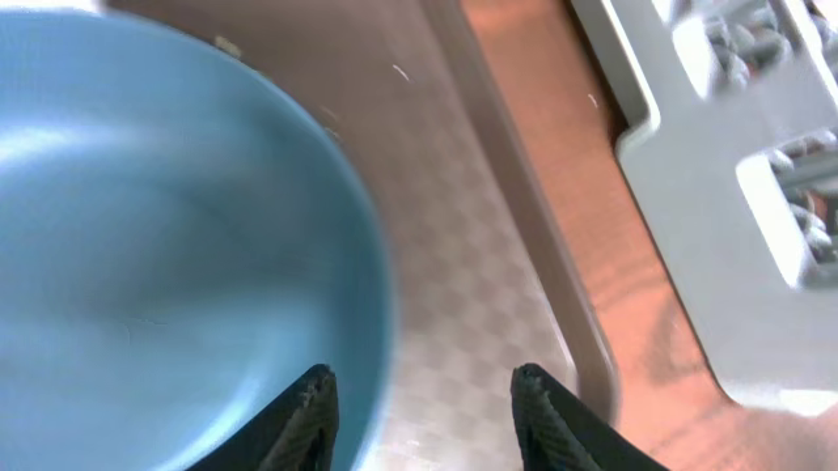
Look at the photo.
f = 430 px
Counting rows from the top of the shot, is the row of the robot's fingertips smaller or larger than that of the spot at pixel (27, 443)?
The row number is smaller for the robot's fingertips.
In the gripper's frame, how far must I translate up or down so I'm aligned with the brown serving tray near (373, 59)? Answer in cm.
It's 5.8 cm up in the gripper's frame.
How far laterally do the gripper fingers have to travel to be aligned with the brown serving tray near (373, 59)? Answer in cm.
It comes to 2.4 cm left.
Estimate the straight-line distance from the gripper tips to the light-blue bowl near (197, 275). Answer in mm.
118 mm.
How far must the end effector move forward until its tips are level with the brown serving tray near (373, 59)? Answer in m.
0.161 m forward.
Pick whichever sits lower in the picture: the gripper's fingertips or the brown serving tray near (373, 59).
In the picture, the gripper's fingertips appear lower than the brown serving tray near (373, 59).
